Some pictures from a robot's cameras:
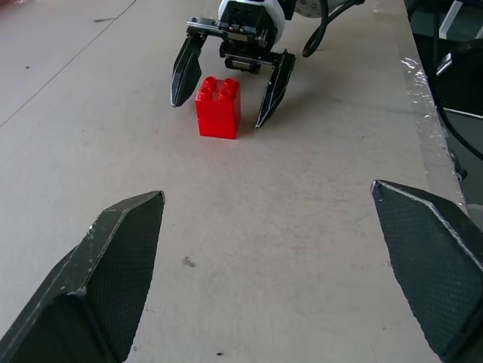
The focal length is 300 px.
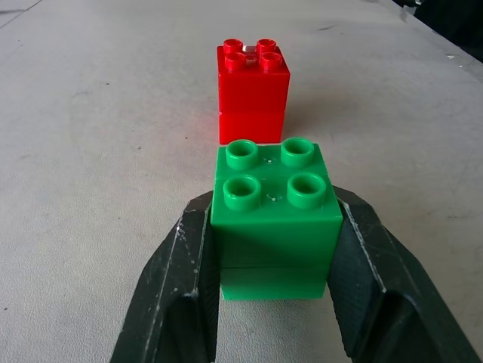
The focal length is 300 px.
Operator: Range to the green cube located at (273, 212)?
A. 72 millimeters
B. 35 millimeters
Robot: A
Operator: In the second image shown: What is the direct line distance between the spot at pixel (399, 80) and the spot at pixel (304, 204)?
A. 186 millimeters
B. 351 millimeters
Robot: A
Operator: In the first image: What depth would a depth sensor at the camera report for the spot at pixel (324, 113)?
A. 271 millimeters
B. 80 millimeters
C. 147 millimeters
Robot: A
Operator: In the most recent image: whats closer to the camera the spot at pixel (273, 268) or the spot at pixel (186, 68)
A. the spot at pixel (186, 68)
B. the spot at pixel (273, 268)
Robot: B
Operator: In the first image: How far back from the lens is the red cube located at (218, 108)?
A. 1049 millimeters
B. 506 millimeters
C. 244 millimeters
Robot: C
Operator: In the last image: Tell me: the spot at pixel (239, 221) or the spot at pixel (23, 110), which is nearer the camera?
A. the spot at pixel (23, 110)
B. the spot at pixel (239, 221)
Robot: B
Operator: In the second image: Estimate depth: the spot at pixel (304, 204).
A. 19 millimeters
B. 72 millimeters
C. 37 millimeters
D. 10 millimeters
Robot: B
